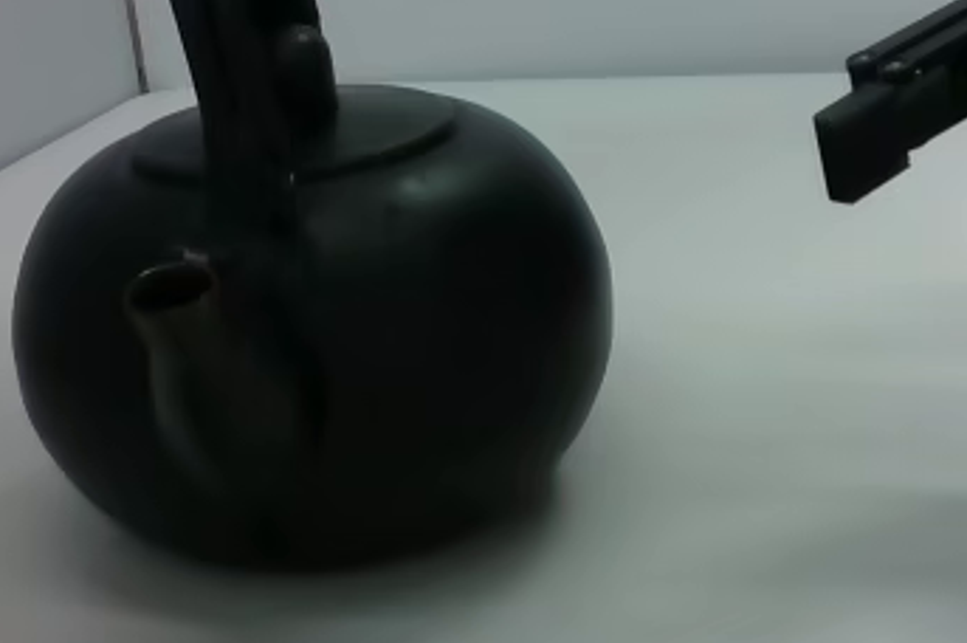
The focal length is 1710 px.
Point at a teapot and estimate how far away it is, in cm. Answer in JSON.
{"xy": [317, 308], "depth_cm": 32.6}
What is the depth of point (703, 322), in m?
0.479
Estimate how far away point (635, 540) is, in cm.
36.9
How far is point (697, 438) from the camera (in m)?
0.413
